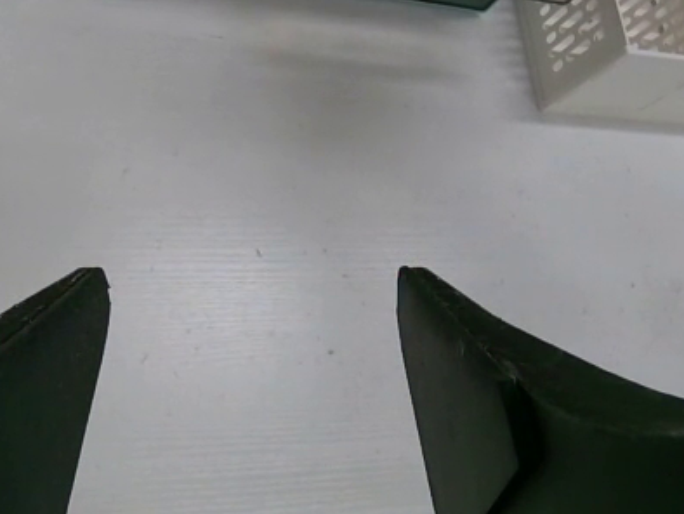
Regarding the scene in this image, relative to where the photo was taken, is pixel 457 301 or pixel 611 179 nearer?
pixel 457 301

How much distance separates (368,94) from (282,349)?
0.622 ft

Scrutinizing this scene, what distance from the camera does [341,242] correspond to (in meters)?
0.434

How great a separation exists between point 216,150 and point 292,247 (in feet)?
0.253

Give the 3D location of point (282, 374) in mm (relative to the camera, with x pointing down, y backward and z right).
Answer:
(67, -397, -35)

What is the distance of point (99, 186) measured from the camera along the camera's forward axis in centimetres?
38.0

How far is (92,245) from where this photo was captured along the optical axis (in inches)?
14.61

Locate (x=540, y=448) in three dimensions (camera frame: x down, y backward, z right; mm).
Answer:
(19, -73, 20)

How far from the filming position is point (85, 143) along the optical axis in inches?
15.08

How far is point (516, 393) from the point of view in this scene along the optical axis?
82mm

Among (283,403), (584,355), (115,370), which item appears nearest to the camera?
(115,370)

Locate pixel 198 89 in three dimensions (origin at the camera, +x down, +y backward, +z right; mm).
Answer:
(-107, -421, -91)

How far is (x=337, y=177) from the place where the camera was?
445 mm

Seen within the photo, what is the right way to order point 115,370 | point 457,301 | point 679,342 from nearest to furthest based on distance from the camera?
point 457,301, point 115,370, point 679,342

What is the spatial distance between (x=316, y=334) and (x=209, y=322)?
0.066 metres

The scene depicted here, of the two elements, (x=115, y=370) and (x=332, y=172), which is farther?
(x=332, y=172)

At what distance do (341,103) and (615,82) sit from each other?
0.199 m

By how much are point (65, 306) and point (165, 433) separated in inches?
10.39

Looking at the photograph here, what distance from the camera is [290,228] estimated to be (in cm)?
42.3

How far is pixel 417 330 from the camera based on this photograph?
131 mm

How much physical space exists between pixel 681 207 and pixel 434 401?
518 mm

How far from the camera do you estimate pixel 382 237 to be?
447 millimetres

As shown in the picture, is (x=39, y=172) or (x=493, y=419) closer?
(x=493, y=419)
